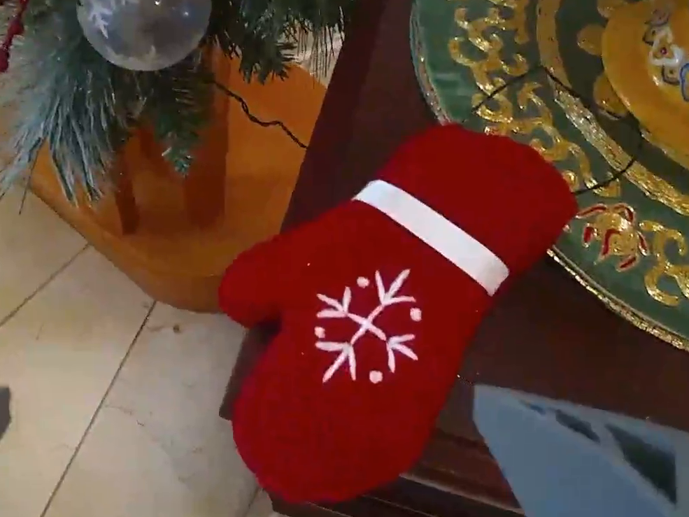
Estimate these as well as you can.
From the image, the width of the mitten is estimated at 6 cm.
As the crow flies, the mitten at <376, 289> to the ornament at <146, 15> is 24 cm.
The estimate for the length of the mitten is 12 cm.
